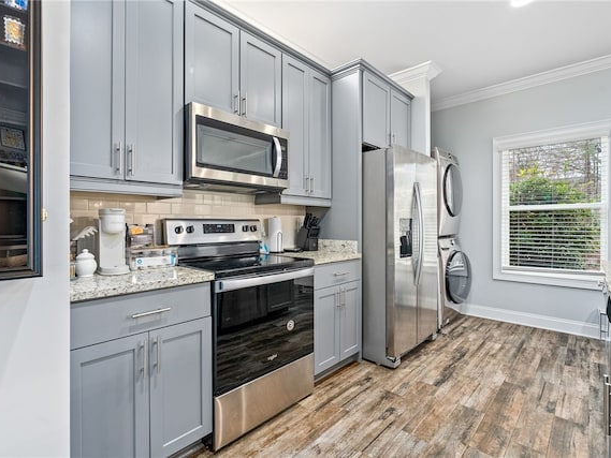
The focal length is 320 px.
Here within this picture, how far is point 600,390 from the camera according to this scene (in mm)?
2340

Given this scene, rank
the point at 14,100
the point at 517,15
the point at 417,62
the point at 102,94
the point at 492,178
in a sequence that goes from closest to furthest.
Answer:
1. the point at 14,100
2. the point at 102,94
3. the point at 517,15
4. the point at 417,62
5. the point at 492,178

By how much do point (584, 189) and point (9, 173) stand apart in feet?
15.2

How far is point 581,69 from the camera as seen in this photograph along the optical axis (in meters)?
3.44

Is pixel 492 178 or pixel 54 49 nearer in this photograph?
pixel 54 49

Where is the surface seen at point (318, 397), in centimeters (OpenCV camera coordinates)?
(9, 115, 222)

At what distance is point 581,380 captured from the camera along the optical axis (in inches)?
98.7

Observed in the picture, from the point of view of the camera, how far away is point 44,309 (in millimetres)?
1028

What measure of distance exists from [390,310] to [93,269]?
6.89ft

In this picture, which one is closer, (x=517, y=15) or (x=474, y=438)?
(x=474, y=438)

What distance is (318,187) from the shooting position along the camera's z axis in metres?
2.80

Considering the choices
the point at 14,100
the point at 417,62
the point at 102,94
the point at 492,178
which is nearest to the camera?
the point at 14,100

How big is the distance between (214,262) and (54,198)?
1.14 meters

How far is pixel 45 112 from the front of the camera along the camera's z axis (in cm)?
102

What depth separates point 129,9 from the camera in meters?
1.64

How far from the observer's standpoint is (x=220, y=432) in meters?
1.68

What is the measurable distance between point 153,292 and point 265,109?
1.52 m

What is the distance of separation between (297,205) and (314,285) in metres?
0.89

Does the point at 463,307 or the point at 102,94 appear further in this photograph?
the point at 463,307

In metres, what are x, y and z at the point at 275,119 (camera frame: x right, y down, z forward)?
(-0.23, -0.82, 2.41)

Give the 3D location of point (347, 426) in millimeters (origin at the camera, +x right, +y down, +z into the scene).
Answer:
(245, 1163, 1915)

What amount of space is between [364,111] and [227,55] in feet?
4.09

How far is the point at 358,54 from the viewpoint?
322 cm
